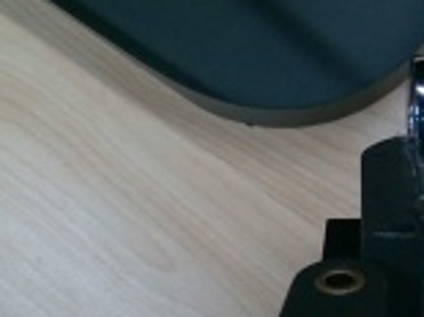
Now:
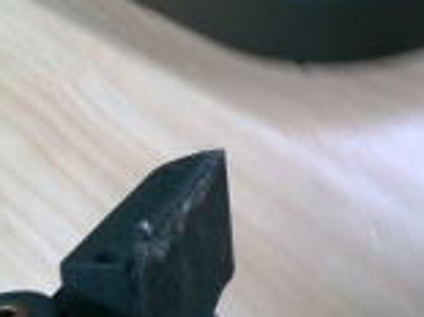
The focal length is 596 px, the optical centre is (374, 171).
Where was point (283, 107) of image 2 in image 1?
[236, 152]
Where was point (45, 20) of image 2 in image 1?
[63, 66]
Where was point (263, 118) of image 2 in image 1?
[223, 159]
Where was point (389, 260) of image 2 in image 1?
[298, 257]
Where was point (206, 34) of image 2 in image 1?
[184, 96]
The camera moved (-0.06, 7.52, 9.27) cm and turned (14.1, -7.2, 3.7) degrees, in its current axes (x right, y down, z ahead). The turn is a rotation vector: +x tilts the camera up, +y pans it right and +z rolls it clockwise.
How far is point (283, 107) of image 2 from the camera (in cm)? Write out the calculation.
In image 1: (236, 152)
Lens distortion: small
Without the rotation = (236, 152) rotated by (-14.1, 7.2, -3.7) degrees = (315, 306)
Disparity in y = 306 - 107 = 199 px
Pixels from centre = 306 - 171 = 135 px
Depth = (focal length * move down - pixels from centre * move ahead) / disparity = (596 * 7.52 - 135 * 9.27) / 199 = (4481.92 - 1251.45) / 199 = 3230.47 / 199 = 16.2 cm
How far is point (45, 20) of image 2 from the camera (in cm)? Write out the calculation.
In image 1: (63, 66)
Lens distortion: small
Without the rotation = (63, 66) rotated by (-14.1, 7.2, -3.7) degrees = (154, 232)
Disparity in y = 232 - 20 = 212 px
Pixels from centre = 232 - 171 = 61 px
Depth = (focal length * move down - pixels from centre * move ahead) / disparity = (596 * 7.52 - 61 * 9.27) / 212 = (4481.92 - 565.47) / 212 = 3916.45 / 212 = 18.5 cm
